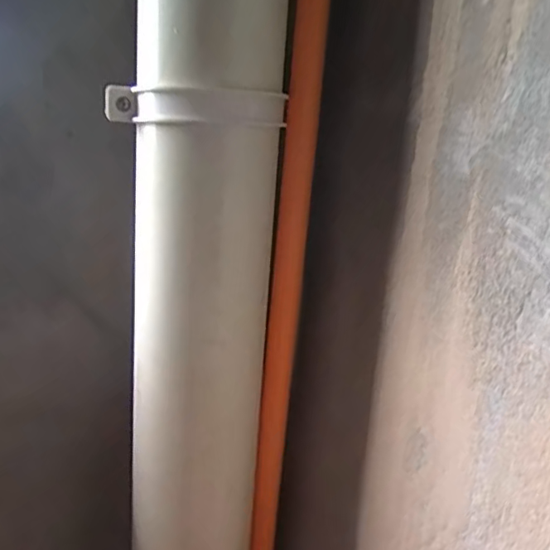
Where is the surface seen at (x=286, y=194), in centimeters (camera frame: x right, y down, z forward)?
(0.9, -6.7, 44.0)

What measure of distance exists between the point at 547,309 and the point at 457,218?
0.083 metres

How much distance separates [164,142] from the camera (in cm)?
36.5

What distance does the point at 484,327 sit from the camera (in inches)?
12.40

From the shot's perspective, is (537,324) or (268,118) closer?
(537,324)

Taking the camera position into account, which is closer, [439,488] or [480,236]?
[480,236]

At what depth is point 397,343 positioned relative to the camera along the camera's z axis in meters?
0.391

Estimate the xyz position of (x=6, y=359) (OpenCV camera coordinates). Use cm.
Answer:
(-25.4, 7.9, 50.0)

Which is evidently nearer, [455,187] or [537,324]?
[537,324]

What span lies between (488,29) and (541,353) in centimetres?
18.6

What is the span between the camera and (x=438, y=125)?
0.347m

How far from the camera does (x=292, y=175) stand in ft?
1.418

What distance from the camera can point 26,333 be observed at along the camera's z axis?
0.498 meters

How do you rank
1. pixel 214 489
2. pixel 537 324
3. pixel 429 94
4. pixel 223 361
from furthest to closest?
pixel 214 489 → pixel 223 361 → pixel 429 94 → pixel 537 324

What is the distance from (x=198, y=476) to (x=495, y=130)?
34.5 centimetres

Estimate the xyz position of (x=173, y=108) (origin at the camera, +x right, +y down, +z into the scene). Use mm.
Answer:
(-69, -113, 359)

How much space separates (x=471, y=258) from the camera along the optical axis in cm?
32.3

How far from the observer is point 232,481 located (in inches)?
18.02

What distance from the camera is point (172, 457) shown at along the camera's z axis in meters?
0.436

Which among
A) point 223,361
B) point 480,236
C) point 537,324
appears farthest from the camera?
point 223,361

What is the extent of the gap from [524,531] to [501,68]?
0.847ft

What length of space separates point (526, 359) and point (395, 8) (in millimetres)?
261

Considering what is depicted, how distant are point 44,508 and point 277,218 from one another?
0.405 meters
